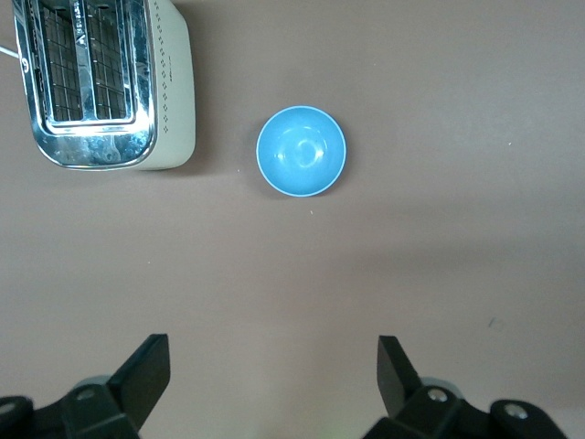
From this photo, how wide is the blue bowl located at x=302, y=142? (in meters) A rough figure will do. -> Probably around 0.14 meters.
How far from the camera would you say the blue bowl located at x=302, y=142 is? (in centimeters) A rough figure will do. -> That's 56 centimeters.
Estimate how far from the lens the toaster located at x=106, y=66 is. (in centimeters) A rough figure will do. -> Depth: 43 centimeters.
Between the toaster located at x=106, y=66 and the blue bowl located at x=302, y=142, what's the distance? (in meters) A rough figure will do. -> Around 0.28 meters.
